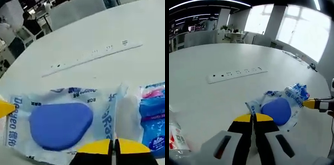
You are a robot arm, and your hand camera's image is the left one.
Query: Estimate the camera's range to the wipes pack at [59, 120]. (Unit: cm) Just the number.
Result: 19
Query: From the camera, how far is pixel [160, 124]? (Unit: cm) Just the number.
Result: 12
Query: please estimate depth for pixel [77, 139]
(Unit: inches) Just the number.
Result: 6
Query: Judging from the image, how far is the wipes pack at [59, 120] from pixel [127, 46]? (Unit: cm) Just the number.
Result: 23
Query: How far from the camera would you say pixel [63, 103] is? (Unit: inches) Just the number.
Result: 8
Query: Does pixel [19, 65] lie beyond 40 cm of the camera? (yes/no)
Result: Yes
